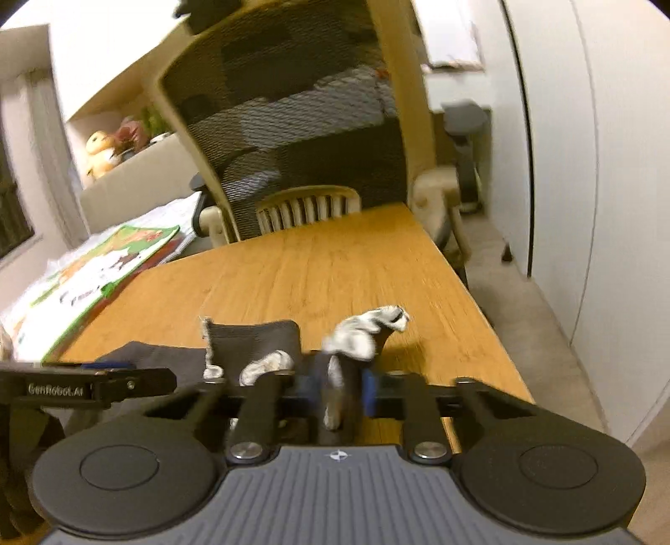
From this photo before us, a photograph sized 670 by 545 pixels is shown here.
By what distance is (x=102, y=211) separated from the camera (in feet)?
4.775

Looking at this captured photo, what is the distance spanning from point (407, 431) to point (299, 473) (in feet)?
0.088

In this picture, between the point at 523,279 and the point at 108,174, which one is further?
the point at 108,174

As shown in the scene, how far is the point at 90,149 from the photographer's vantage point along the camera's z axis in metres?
1.379

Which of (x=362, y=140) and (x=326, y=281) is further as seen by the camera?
(x=362, y=140)

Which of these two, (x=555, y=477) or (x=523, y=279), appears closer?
(x=555, y=477)

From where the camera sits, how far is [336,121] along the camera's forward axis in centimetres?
41.3

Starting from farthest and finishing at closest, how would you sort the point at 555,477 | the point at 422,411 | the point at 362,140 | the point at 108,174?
the point at 108,174, the point at 362,140, the point at 422,411, the point at 555,477

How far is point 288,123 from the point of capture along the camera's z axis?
0.429 metres

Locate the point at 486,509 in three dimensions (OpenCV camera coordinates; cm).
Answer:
(2.4, 3.7, 3.7)

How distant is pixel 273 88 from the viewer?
388mm

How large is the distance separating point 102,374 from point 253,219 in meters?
0.470

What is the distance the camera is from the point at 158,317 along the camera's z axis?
13.03 inches

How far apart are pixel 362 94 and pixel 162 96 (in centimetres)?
35.1

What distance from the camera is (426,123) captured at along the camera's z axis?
0.388 metres

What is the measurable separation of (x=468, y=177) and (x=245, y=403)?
0.425 meters

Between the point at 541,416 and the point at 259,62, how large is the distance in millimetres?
487

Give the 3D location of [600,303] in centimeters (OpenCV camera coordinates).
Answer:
(59.9, 4.1, 52.9)

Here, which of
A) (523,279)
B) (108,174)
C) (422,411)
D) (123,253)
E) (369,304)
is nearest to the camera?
(422,411)

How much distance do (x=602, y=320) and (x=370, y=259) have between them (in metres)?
0.611

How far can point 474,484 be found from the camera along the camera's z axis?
44 millimetres

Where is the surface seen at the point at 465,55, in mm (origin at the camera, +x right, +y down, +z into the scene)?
(524, -963, 965)

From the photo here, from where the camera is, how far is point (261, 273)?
1.177ft
